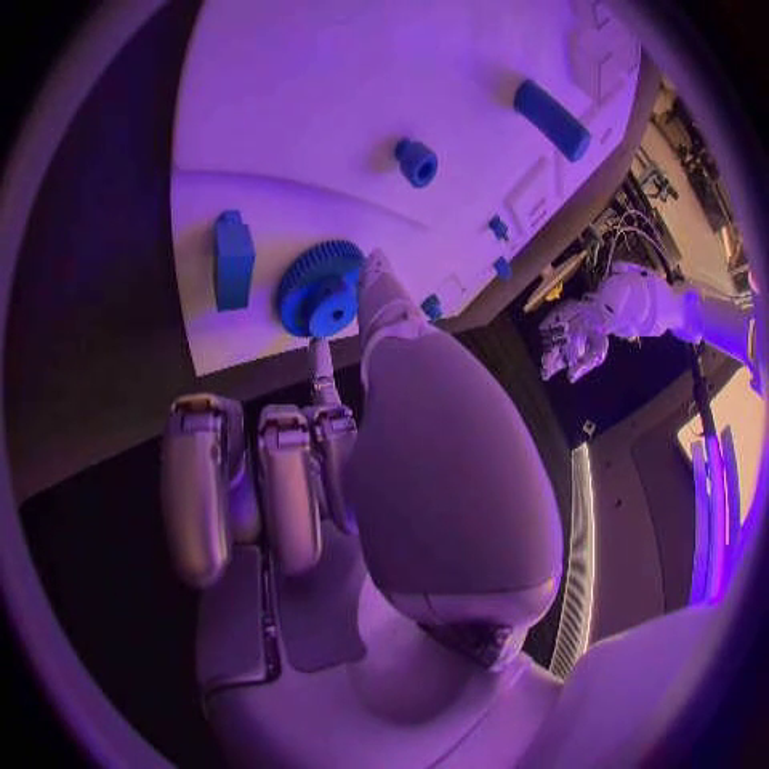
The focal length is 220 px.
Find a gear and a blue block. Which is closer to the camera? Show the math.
Gear: at (321, 289), depth ≈ 10.5 cm
Blue block: at (234, 261), depth ≈ 5.3 cm
Compare the depths: 5.3 < 10.5
Closer to the camera: blue block
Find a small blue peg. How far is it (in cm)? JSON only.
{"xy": [417, 161], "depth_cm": 6.0}
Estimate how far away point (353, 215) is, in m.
0.10
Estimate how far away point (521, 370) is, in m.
1.74
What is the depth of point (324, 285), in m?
0.10
